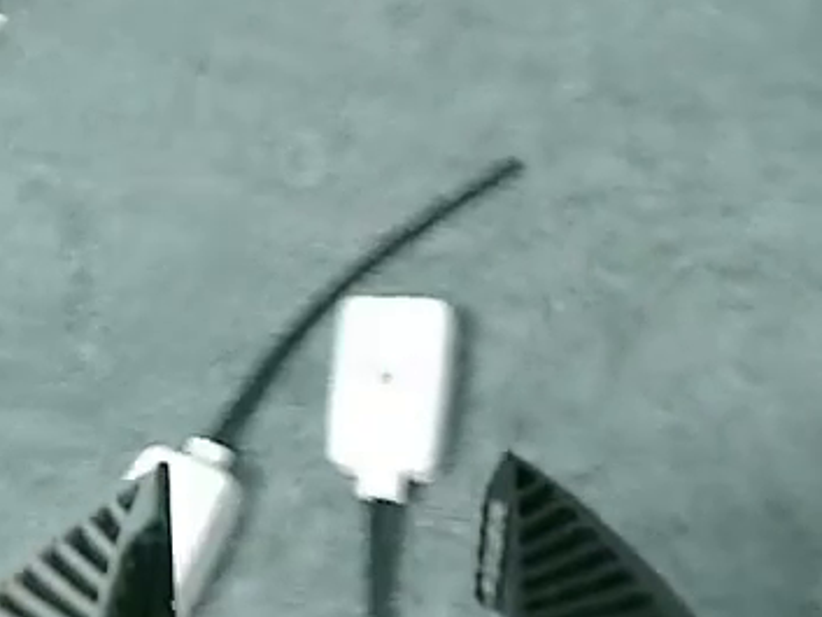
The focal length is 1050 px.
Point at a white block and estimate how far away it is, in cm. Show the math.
Location: (385, 387)
Edge pixels: (383, 499), (397, 297)
Size in the image = sqrt((397 - 383)^2 + (499 - 297)^2) = 202 px
True size: about 5.5 cm
Depth = focal length * true size / size in the image = 1050 * 5.5 / 202 = 28.6 cm
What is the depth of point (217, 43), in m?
0.378
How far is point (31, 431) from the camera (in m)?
0.327
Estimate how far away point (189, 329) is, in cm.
32.8
